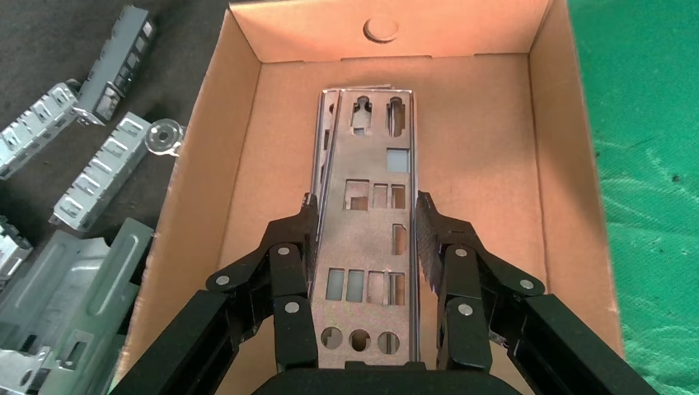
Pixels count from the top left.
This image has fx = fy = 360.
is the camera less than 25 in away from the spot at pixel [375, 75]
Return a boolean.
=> true
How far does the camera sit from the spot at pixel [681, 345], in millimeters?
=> 197 mm
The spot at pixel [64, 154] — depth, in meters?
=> 0.370 m
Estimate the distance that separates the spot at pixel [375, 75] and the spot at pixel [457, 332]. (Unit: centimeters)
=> 22.9 cm
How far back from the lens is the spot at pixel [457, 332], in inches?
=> 3.5 in
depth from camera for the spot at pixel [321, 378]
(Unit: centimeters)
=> 7.1 cm
